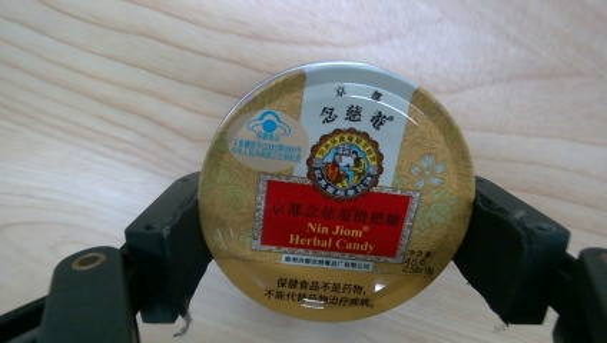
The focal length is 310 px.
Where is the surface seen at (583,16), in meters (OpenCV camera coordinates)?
(0.094, -0.052, 0.104)

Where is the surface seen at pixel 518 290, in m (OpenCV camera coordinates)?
(0.047, 0.026, 0.068)

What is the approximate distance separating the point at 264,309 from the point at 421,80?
0.368 ft

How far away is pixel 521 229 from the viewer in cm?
6.6

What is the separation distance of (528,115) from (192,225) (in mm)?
121

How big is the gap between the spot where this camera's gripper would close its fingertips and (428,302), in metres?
0.072

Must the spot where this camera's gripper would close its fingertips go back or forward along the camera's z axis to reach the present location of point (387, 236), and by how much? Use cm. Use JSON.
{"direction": "back", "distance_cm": 3.2}

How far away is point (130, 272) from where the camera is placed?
6.7 cm

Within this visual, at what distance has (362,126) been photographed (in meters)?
0.072

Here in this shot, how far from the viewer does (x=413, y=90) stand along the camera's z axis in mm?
70

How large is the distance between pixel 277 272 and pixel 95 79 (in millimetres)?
92

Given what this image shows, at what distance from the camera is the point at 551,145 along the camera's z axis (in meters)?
0.116

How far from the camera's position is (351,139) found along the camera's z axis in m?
0.073

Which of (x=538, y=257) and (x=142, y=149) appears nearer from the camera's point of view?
(x=538, y=257)

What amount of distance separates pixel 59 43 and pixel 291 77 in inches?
3.55

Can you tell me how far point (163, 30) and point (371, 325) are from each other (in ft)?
0.470

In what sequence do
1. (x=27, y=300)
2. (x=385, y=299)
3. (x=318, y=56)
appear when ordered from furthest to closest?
1. (x=27, y=300)
2. (x=318, y=56)
3. (x=385, y=299)

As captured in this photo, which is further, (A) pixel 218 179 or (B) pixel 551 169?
(B) pixel 551 169

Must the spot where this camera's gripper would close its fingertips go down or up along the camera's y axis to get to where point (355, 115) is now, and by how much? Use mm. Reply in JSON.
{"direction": "up", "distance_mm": 19}

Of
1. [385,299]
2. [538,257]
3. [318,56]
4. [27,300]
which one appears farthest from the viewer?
[27,300]

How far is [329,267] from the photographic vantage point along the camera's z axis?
0.270 feet

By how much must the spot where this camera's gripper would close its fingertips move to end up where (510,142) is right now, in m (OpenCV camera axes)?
(0.069, -0.017, 0.003)

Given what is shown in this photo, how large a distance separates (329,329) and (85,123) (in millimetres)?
129

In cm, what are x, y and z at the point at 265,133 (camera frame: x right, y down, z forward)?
(-0.9, -0.9, 7.3)

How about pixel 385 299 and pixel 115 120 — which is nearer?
pixel 385 299

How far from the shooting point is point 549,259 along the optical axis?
0.210 feet

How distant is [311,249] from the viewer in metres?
0.081
